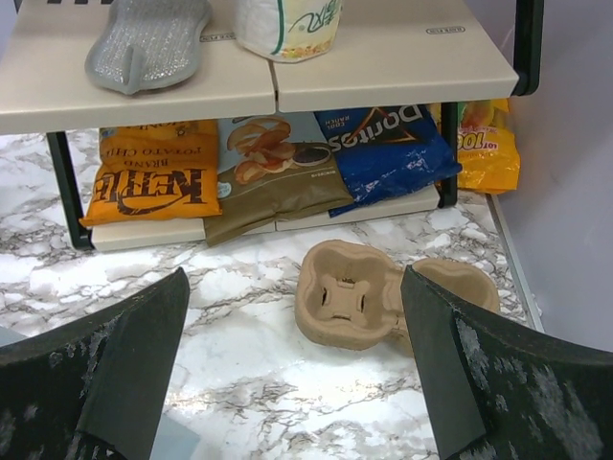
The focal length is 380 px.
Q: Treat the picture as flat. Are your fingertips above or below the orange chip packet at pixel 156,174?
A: below
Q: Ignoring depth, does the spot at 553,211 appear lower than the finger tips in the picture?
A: no
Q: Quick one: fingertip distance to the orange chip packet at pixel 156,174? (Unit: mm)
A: about 384 mm
